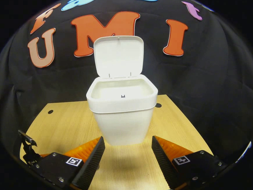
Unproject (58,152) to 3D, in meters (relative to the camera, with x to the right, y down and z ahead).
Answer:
(-0.343, 0.319, 0.280)

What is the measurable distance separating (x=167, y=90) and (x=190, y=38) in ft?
1.617

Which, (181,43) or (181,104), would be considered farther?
(181,104)

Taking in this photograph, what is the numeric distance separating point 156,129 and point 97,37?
62.1 centimetres

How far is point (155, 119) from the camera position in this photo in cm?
51.0

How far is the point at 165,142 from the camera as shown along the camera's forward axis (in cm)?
10.7

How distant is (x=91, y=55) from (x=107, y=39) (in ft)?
0.643

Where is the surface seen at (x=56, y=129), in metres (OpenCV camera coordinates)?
(-0.431, 0.235, 0.414)

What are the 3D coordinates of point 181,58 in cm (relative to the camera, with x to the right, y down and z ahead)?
(36.3, -27.9, 49.5)

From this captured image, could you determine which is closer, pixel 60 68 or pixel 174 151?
pixel 174 151

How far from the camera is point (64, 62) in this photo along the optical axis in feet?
1.425

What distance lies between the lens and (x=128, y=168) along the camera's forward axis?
10.08 inches

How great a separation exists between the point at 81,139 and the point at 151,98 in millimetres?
411

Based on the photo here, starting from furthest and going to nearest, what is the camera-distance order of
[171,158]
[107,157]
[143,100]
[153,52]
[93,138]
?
[153,52], [93,138], [107,157], [143,100], [171,158]

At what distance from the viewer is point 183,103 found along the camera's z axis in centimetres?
69.3

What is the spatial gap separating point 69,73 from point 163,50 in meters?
0.585

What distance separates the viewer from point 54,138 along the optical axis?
35.6cm

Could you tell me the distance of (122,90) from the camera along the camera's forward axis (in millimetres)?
422

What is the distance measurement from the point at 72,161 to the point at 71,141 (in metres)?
0.430

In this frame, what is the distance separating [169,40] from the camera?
1.366 feet

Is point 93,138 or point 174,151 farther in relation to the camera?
point 93,138

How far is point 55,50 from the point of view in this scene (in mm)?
362

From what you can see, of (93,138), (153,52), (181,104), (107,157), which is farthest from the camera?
(181,104)
